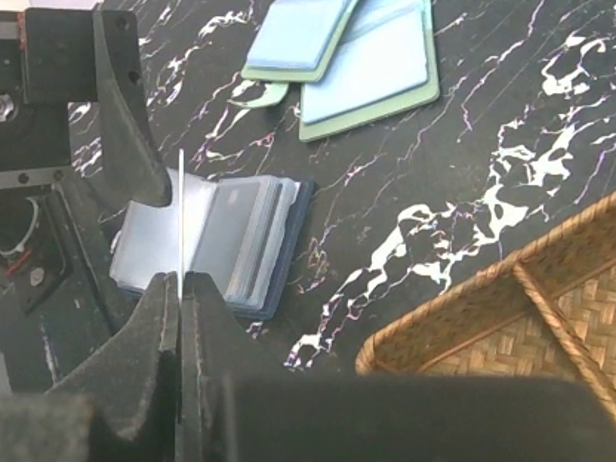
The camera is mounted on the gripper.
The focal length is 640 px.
From the camera, how far is the spot at pixel (101,85)? -> 32.7 centimetres
Can you tell how far the spot at pixel (470,134) is from the camera? -> 41.1 centimetres
Where along the depth axis is the spot at pixel (94,270), counting from the camera? -> 56.4 centimetres
At what distance from the camera does the spot at pixel (95,339) appear? -> 52.6 centimetres
please estimate depth for the spot at pixel (499,292) -> 31.7 centimetres
